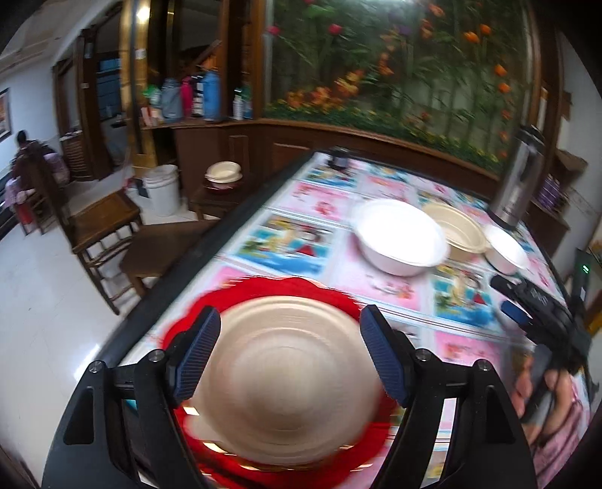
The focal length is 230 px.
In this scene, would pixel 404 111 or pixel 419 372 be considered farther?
pixel 404 111

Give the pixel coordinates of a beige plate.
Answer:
(286,380)

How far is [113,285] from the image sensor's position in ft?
3.71

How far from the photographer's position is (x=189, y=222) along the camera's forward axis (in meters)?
0.86

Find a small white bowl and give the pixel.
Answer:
(506,248)

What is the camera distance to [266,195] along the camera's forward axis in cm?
46.7

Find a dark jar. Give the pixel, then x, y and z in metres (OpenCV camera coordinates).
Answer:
(341, 158), at (0.139, -0.237, 0.585)

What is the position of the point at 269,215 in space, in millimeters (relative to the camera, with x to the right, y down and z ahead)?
(-35, -54, 410)

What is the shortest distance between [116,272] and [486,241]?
176.5cm

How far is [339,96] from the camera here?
1.13m

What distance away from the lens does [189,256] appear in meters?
0.32

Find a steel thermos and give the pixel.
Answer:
(516, 181)

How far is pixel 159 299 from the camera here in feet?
0.82

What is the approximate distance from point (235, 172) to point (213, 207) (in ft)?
0.64

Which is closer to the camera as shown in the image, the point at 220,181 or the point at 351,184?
the point at 351,184

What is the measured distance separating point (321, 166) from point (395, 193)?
0.22m

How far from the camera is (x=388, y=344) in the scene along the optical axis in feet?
0.25

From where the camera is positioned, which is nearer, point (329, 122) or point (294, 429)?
point (294, 429)

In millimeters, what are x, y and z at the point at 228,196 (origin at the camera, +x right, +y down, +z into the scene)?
(-279, -229, 1028)

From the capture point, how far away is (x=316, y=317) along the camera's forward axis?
0.571ft

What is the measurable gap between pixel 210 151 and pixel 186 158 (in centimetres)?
24.6

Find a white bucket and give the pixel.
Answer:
(162, 188)

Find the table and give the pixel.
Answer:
(320, 203)
